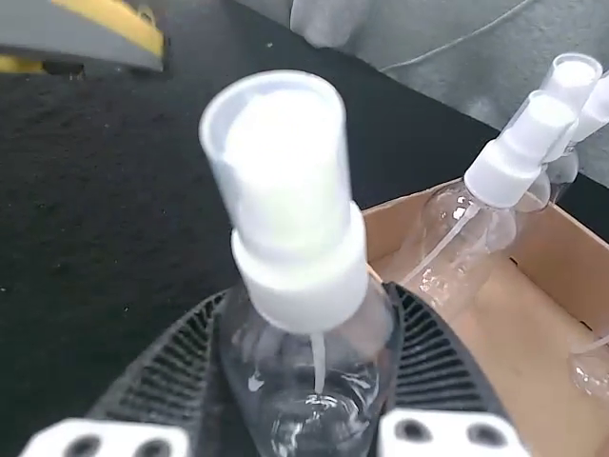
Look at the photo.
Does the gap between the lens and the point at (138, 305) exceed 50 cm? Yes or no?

No.

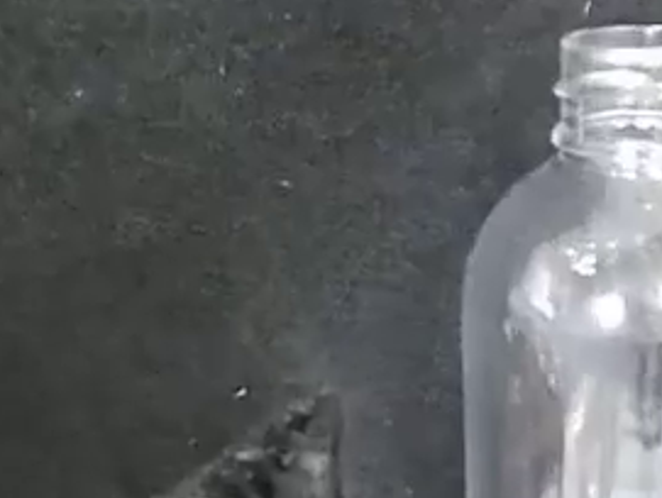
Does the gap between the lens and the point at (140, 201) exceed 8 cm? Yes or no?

Yes.

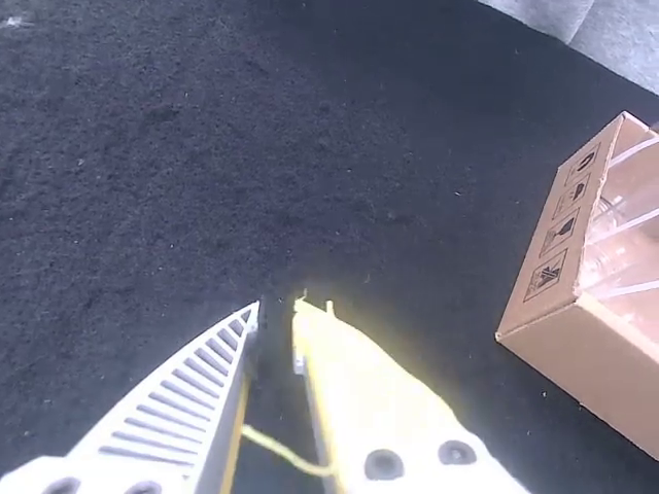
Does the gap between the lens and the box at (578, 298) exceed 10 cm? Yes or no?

Yes.

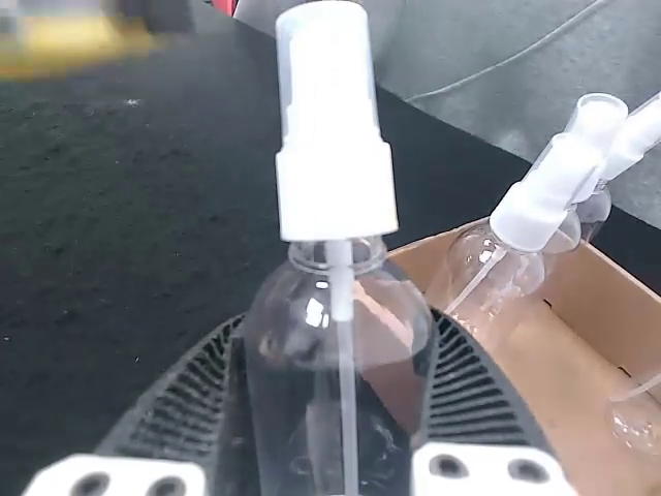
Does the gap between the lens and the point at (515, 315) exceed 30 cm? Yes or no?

No.

